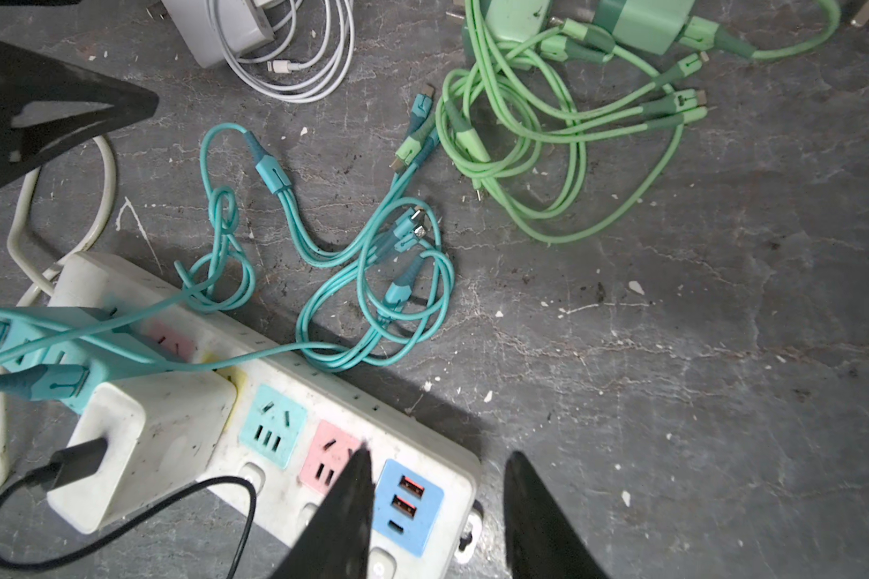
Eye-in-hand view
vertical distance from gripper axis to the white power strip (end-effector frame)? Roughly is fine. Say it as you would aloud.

down eight centimetres

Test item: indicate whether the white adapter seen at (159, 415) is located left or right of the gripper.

left

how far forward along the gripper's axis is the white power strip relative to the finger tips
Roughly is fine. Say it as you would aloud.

six centimetres

